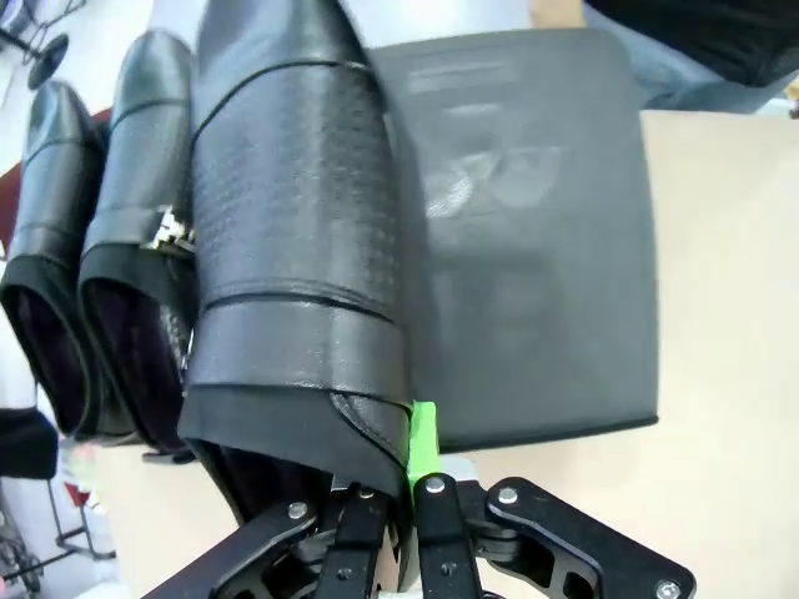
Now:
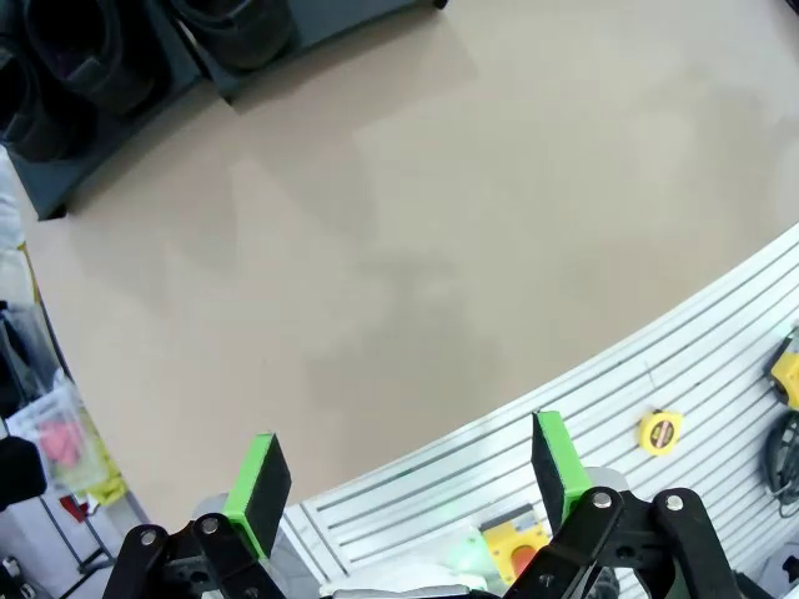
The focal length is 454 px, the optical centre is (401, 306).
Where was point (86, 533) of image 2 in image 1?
[77, 515]
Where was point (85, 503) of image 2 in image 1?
[87, 493]
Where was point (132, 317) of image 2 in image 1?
[188, 550]
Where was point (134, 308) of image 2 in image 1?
[191, 545]
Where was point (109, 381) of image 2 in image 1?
[150, 577]
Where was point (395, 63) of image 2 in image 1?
[556, 443]
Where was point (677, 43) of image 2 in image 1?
out of view
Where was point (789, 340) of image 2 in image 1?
out of view
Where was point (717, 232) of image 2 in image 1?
out of view
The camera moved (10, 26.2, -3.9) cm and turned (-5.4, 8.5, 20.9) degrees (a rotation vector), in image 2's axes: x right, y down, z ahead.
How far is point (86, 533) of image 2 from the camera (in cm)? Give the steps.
Same point in image 1: (77, 515)
Lens distortion: too large to triangulate
Estimated depth ≈ 118.8 cm
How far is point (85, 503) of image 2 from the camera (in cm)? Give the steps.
Same point in image 1: (87, 493)
Lens distortion: too large to triangulate
Estimated depth ≈ 117.3 cm
